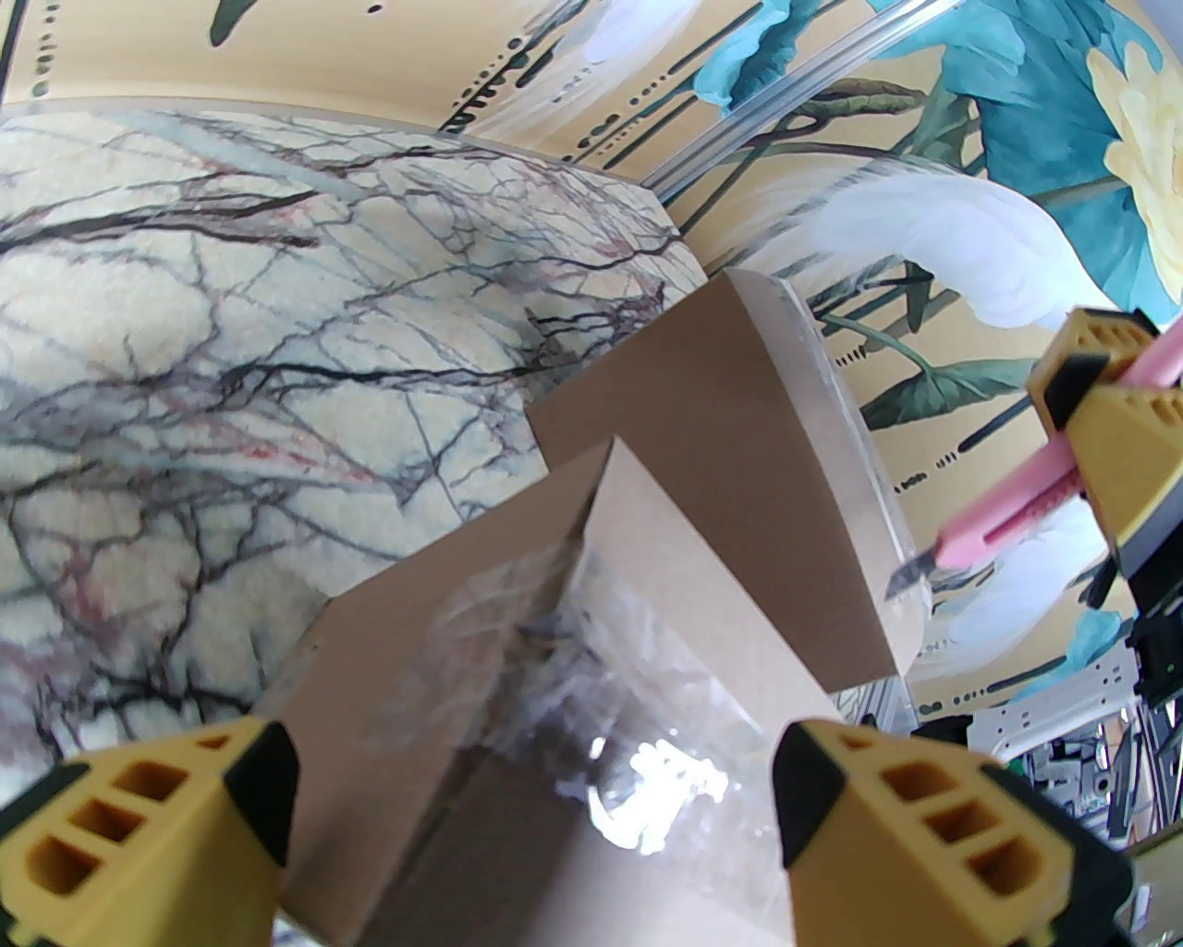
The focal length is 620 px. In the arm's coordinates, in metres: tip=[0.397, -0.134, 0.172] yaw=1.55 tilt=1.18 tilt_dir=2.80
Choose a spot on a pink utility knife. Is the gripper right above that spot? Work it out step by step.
Pink utility knife: pixel (1008, 522)
Going straight down, the gripper lands at: (504, 739)
Error right in the picture ~ 0.118 m
Error up in the picture ~ 0.041 m
Picture right, in the arm's axes = (cos(yaw), sin(yaw)) = (cos(1.55), sin(1.55)) = (0.021, 1.000)
Picture up, in the arm's axes = (-sin(yaw), cos(yaw)) = (-1.000, 0.021)
Move = error right * picture right + error up * picture up = 0.118 * (0.021, 1.000) + 0.041 * (-1.000, 0.021) = (-0.039, 0.119) m
New position = tip + move = (0.397, -0.134) + (-0.039, 0.119) = (0.358, -0.015) m
Distance to move = sqrt((-0.039)**2 + 0.119**2) = 0.125 m
Lined up (within 0.02 m)? 0.125 >= 0.02, so no
